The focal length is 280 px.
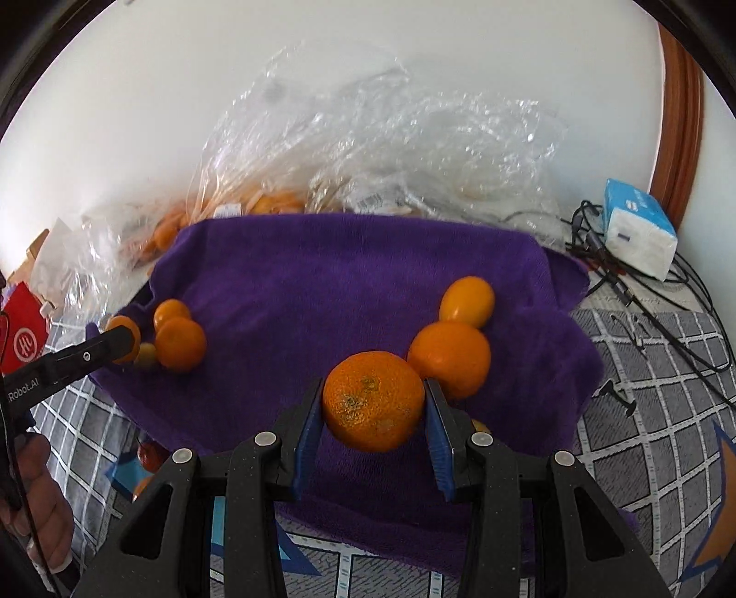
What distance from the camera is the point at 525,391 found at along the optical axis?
13.4cm

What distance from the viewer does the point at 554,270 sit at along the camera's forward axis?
0.182 meters

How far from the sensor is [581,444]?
111 mm

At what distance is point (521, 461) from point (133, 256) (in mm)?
400

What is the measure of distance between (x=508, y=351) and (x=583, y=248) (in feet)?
0.572

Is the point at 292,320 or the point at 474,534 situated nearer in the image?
the point at 474,534

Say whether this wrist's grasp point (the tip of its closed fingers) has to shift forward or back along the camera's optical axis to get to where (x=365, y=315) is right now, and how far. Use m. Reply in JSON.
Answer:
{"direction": "forward", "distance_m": 0.062}

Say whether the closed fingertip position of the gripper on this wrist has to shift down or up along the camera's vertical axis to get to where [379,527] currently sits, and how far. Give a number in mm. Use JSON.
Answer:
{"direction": "down", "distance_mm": 40}

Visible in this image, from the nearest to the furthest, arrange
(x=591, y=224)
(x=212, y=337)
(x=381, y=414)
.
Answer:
(x=381, y=414) < (x=212, y=337) < (x=591, y=224)

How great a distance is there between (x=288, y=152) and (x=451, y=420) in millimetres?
320

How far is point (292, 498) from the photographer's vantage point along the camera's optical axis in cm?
6.3

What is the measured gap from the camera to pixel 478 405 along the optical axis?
0.453ft

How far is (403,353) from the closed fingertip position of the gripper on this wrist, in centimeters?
4.2

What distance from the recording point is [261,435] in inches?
3.00

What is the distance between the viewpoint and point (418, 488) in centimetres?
11.3

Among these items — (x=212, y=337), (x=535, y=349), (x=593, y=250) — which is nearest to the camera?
(x=535, y=349)

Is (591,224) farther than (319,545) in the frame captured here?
Yes

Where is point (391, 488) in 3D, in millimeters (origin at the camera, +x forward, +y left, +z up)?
(115, -8, -82)

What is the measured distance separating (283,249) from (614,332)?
0.937ft

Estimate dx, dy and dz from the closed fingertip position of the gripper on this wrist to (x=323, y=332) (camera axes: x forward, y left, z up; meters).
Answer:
(0.054, 0.034, 0.024)

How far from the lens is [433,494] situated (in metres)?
0.110

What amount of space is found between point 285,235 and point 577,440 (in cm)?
26.9

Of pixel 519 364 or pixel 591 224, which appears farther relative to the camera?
pixel 591 224

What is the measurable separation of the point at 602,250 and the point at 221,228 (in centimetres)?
38.0

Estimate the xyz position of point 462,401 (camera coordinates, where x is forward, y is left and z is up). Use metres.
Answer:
(0.140, -0.047, -0.047)

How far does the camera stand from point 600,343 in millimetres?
148

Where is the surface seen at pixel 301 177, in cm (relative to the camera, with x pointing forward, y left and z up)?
(29.1, 8.2, 15.5)
